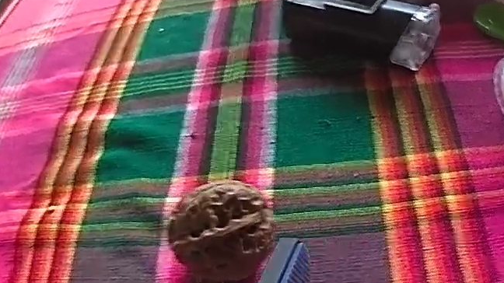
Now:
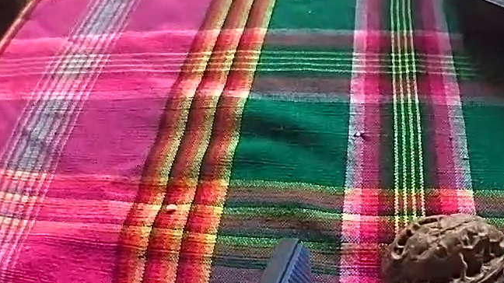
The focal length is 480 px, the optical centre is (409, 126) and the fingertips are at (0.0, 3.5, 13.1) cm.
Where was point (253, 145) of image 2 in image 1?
[111, 154]
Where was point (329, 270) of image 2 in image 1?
[153, 242]
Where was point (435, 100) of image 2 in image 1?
[254, 98]
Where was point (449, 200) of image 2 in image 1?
[251, 178]
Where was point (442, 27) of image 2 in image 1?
[274, 35]
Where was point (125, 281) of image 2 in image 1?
[20, 267]
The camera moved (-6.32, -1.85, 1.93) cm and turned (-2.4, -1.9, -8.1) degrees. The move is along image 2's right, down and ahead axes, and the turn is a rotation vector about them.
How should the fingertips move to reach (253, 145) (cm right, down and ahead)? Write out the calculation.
Same point in image 1: (111, 154)
Lens distortion: too large to triangulate
Estimated depth ≈ 15.1 cm
Right of the camera ≈ -5.1 cm
Down from the camera ≈ 0.6 cm
Offset = (right, down, depth) - fingertips = (-5.1, 0.6, 15.1) - (0.0, 3.5, 13.1) = (-5.1, -2.9, 2.0) cm
Is that point where the fingertips would close? no
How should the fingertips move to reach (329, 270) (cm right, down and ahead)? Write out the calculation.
Same point in image 1: (153, 242)
Lens distortion: too large to triangulate
Estimated depth ≈ 12.5 cm
Right of the camera ≈ -2.2 cm
Down from the camera ≈ 3.9 cm
Offset = (right, down, depth) - fingertips = (-2.2, 3.9, 12.5) - (0.0, 3.5, 13.1) = (-2.2, 0.4, -0.6) cm
Is that point where the fingertips would close? maybe
